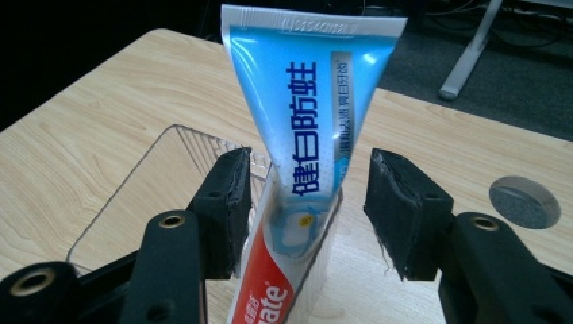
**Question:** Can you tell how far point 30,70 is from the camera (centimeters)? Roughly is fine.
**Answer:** Approximately 62 centimeters.

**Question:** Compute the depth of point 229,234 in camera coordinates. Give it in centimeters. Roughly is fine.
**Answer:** Somewhere near 7 centimeters.

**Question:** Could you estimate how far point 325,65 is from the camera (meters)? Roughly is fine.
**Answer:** I'd say 0.09 meters.

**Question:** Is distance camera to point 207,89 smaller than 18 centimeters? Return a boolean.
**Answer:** false

